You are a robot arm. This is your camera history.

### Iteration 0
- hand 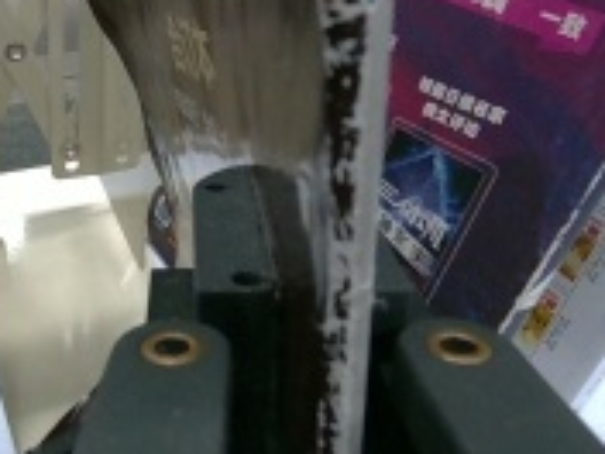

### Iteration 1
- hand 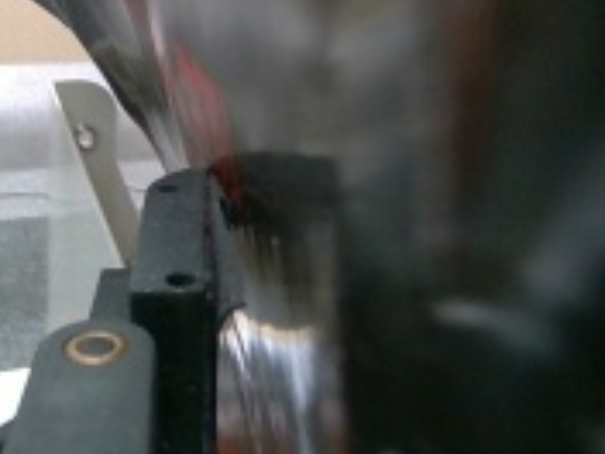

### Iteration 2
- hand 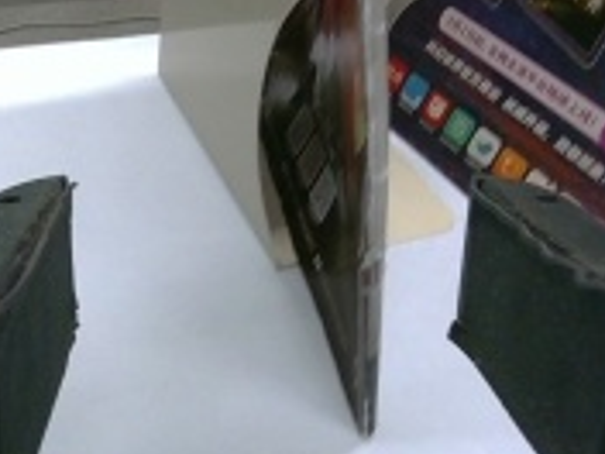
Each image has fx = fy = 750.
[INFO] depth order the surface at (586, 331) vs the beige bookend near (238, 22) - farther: the beige bookend near (238, 22)
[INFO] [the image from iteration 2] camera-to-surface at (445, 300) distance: 0.284 m
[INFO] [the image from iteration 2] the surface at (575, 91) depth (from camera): 0.285 m
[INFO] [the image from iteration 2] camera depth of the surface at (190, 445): 0.221 m
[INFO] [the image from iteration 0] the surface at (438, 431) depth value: 0.066 m
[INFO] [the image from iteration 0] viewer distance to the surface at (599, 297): 0.287 m
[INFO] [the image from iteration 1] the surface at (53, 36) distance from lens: 1.410 m
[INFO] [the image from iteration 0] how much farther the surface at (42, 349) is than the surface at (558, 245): 0.109 m
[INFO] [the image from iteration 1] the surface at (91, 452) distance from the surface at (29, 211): 1.637 m
